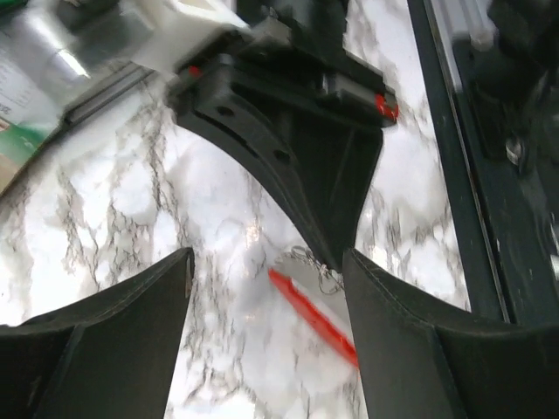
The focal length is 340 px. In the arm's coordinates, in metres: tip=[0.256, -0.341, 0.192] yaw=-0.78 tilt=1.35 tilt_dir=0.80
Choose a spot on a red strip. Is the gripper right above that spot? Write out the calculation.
Red strip: at (319, 322)
Where the gripper would land: (285, 325)
Offset right in the picture ~ 0.029 m
Offset up in the picture ~ 0.002 m
Picture right, in the arm's axes = (cos(yaw), sin(yaw)) = (cos(-0.78), sin(-0.78)) = (0.711, -0.703)
Picture up, in the arm's axes = (-sin(yaw), cos(yaw)) = (0.703, 0.711)
Move = offset right * picture right + offset up * picture up = 0.029 * (0.711, -0.703) + 0.002 * (0.703, 0.711) = (0.022, -0.019) m
Target = tip + move = (0.256, -0.341) + (0.022, -0.019) = (0.278, -0.360) m
Length of the move = sqrt(0.022**2 + (-0.019)**2) = 0.029 m
Lined up (within 0.02 m)? 0.029 >= 0.02, so no
